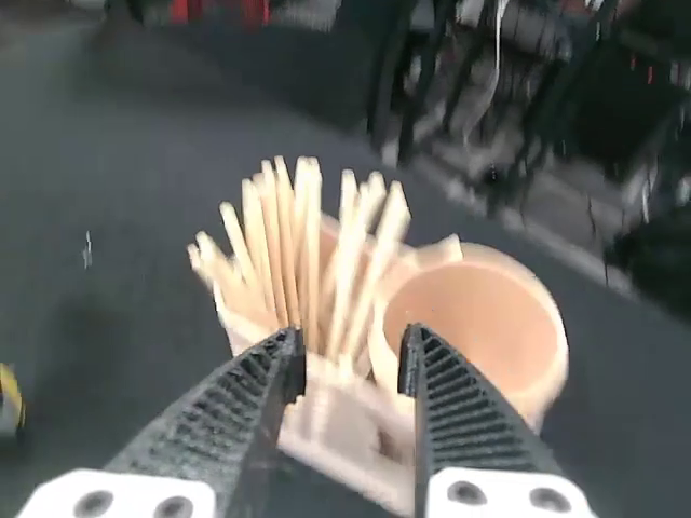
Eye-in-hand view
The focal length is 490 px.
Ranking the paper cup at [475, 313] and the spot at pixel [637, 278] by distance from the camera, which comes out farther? spot at pixel [637, 278]
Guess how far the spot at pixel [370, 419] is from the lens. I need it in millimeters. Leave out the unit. 239
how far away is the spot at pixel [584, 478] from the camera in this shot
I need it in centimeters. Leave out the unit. 33.3
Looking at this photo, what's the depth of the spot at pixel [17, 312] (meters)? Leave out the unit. 0.363
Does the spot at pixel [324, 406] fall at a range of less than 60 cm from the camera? Yes.
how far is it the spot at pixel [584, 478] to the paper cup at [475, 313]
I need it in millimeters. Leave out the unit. 185
